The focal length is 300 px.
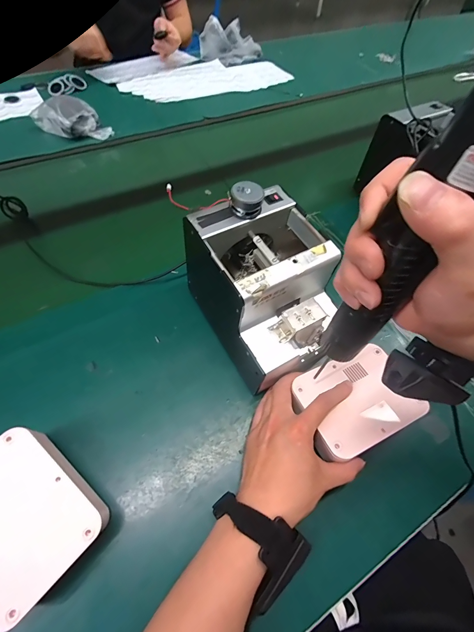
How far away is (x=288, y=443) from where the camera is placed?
0.288m

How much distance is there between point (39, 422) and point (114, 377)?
0.090 metres

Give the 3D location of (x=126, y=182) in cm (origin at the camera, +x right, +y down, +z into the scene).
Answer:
(-27.4, -33.0, 75.4)

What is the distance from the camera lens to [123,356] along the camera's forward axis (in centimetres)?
39.8

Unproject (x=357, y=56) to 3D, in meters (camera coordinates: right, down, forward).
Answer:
(0.411, -0.883, 1.037)

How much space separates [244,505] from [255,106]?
2.974 ft

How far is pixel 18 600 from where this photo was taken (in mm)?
239

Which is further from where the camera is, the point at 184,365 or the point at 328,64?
the point at 328,64

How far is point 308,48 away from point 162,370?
1.218 metres

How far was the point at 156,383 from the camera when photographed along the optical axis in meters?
0.384

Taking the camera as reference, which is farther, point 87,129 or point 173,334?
point 87,129

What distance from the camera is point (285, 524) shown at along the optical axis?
0.855 feet

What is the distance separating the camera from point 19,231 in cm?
54.3

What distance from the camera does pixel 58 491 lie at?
0.890ft

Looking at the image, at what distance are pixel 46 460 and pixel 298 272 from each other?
0.295 meters

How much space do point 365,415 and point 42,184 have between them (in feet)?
2.474

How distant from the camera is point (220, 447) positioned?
35.1 cm

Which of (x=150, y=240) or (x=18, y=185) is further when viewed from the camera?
(x=18, y=185)

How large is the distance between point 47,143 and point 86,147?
0.261ft

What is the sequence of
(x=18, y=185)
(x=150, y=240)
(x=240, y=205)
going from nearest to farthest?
(x=240, y=205) → (x=150, y=240) → (x=18, y=185)

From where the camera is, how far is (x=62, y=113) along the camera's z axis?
24.79 inches

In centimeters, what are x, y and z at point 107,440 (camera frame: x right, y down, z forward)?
(-14.5, 13.9, 34.0)

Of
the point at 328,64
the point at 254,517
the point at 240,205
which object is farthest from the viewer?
the point at 328,64
